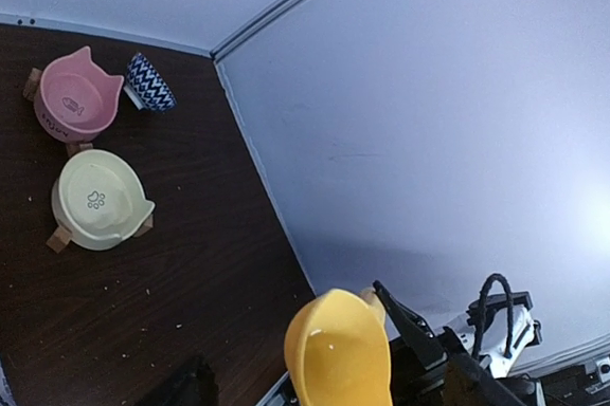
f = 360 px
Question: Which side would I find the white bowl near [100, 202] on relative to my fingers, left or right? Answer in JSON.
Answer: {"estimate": "left"}

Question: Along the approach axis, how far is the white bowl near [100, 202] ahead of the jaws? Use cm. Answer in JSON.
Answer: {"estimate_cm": 30}

